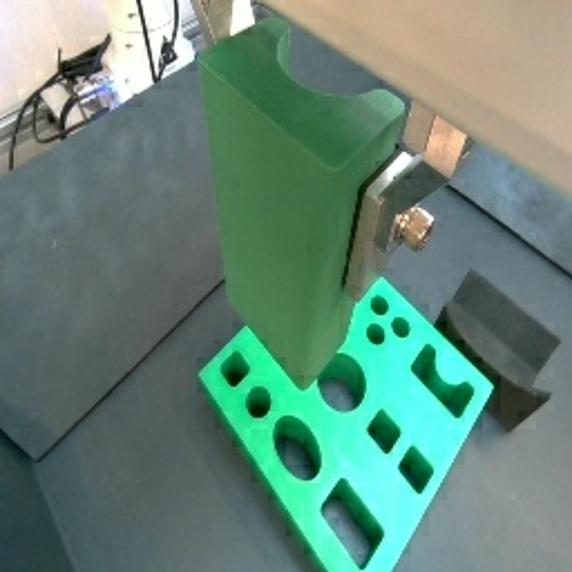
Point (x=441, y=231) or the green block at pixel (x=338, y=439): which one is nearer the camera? The green block at pixel (x=338, y=439)
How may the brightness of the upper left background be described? Bright and somewhat washed out.
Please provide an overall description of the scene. A dark green block with a curved notch in its top is held by a metal gripper above a bright green board containing holes of various shapes. The board rests on a dark grey surface, with a dark grey curved piece beside it. Cables and white equipment are visible in the background at the upper left.
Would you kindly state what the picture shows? The picture shows a gripper holding a dark green notched block above a bright green board with variously shaped holes.
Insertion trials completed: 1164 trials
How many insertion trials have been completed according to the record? 1164 trials
